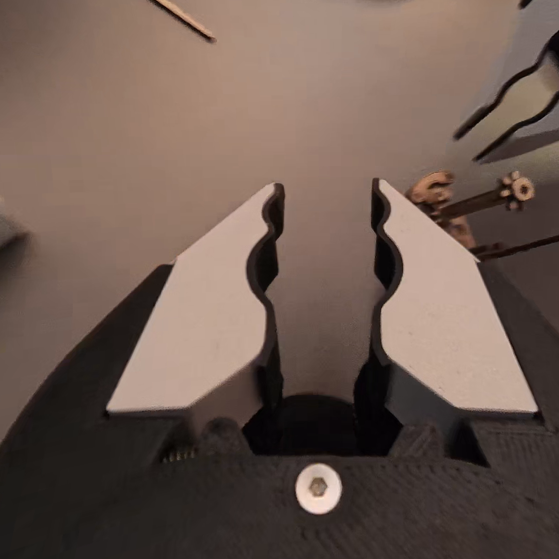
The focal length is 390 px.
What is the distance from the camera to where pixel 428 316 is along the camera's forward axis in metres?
0.078

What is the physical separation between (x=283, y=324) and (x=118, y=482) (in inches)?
5.53

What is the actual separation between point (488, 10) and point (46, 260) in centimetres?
37.0

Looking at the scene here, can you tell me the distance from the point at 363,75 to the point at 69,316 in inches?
8.74

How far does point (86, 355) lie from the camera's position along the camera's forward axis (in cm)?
8.1

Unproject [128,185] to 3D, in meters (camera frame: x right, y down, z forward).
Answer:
(-0.075, -0.050, 0.205)

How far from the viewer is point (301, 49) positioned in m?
0.240

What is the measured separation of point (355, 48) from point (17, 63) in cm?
20.1

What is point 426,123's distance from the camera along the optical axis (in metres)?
0.243

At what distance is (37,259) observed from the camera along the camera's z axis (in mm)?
192

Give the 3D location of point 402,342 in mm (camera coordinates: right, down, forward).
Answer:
(24, 11, 74)

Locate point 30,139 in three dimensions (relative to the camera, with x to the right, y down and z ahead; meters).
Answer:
(-0.122, -0.072, 0.202)

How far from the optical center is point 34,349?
0.607 feet

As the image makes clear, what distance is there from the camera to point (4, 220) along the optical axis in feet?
0.578

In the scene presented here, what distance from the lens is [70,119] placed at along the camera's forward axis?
0.680ft

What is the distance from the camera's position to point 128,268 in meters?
0.197
